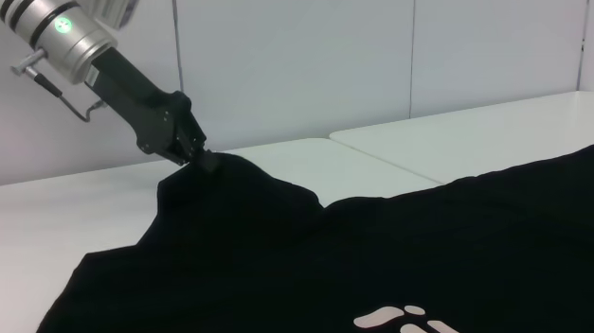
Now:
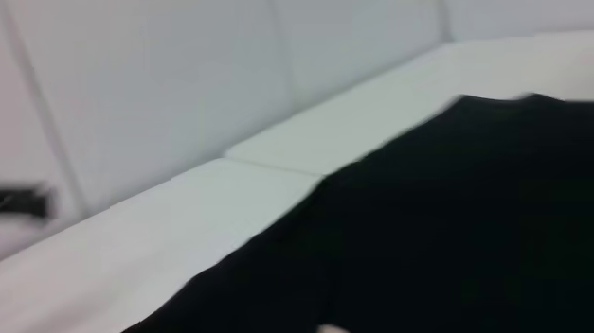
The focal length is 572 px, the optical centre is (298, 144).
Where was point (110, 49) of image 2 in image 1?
[266, 0]
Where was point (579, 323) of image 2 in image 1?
out of view
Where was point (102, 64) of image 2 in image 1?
[255, 12]
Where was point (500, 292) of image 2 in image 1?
out of view
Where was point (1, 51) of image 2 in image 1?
out of view
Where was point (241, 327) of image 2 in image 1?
[346, 296]
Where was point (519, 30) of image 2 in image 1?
out of view
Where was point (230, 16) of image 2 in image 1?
[386, 3]
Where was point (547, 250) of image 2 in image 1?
out of view
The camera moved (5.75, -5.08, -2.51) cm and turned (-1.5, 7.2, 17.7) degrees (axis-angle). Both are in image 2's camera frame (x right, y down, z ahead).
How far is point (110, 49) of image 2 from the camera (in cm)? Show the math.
Same point in image 1: (266, 0)
Lens distortion: small
Without the rotation = (266, 0) rotated by (1.5, -7.2, -17.7) degrees = (148, 9)
Shift in y = 9 - 49 = -40 px
Pixels from centre = 9 - 144 = -135 px
Depth = (focal length * move down - pixels from centre * move ahead) / shift = (572 * (-5.08) - (-135) * (-2.51)) / (-40) = (-2905.76 - 338.85) / (-40) = -3244.61 / (-40) = 81.1 cm
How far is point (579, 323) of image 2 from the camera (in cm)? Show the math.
Same point in image 1: out of view, so can't triangulate
Depth by eye: about 34.6 cm
